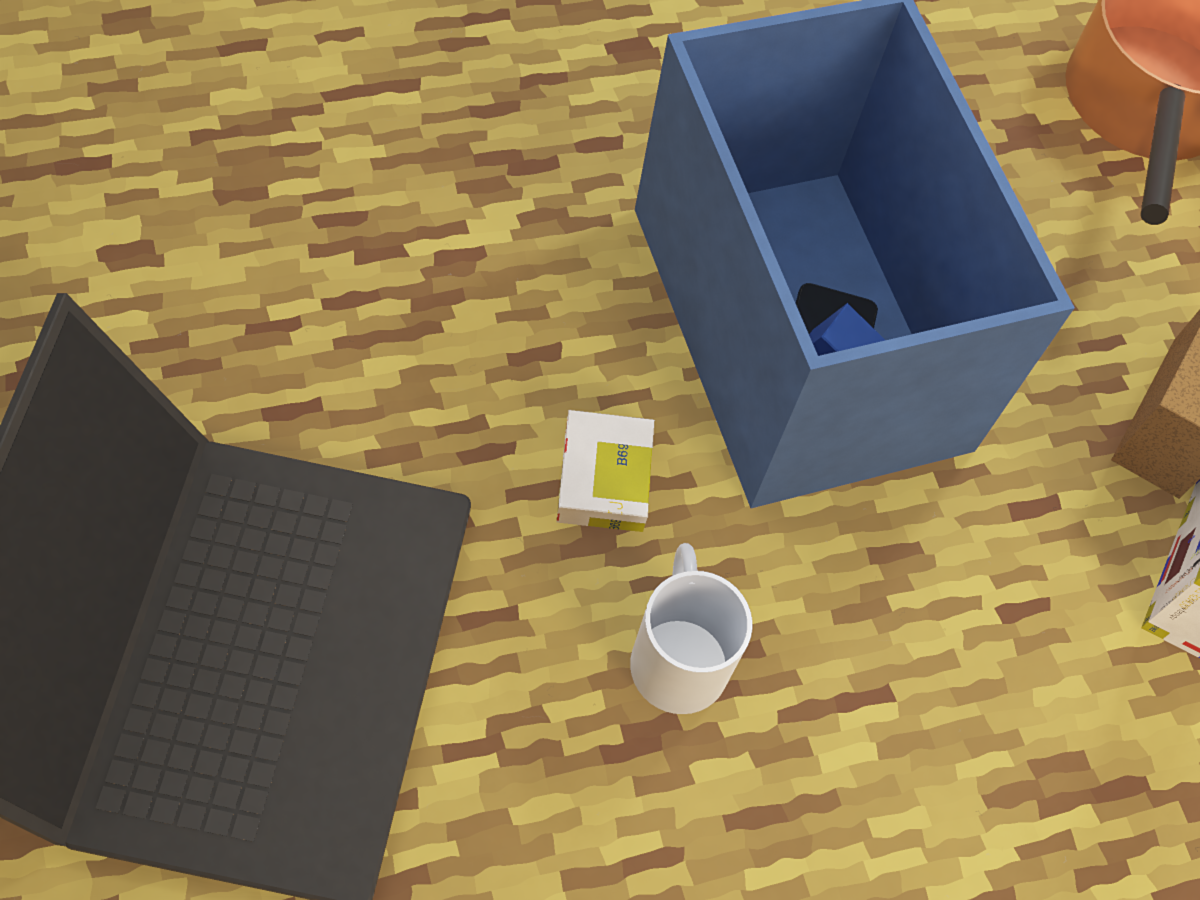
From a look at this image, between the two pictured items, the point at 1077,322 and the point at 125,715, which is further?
the point at 1077,322

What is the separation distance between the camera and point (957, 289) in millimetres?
1179

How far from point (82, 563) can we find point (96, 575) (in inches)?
0.70

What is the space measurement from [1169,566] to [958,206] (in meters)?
0.333

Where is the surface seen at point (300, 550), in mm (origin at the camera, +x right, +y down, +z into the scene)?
(-226, 76, 1124)

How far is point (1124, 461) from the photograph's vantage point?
1.232m

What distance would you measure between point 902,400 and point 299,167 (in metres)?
0.568

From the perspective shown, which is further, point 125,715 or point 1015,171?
point 1015,171

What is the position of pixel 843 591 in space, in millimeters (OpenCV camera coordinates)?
(190, 110, 1164)

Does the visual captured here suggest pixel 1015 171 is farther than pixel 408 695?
Yes

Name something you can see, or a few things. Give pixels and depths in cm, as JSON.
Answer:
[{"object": "laptop", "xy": [205, 633], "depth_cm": 108.7}]

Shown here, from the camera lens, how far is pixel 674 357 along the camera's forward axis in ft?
4.094

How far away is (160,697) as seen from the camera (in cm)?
106.4

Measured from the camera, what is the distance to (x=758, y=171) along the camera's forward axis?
130.4cm

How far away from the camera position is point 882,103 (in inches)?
48.44

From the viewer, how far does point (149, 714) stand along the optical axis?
1056mm

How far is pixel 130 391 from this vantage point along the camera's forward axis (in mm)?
1066

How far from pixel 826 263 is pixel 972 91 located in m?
0.260
